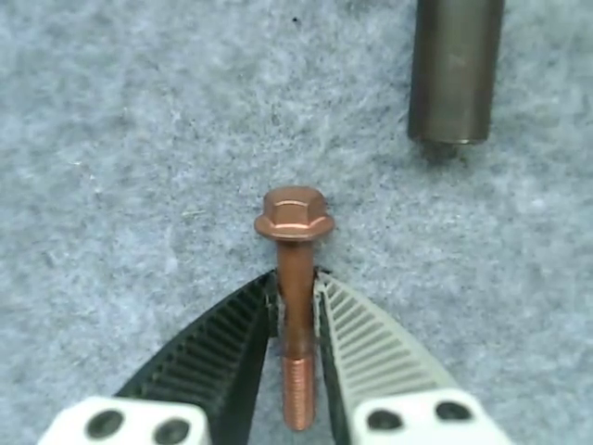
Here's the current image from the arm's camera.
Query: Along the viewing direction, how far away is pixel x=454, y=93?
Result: The depth is 8.5 cm.
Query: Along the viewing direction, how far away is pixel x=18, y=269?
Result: The depth is 12.7 cm.
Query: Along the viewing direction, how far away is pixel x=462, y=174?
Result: The depth is 10.2 cm.
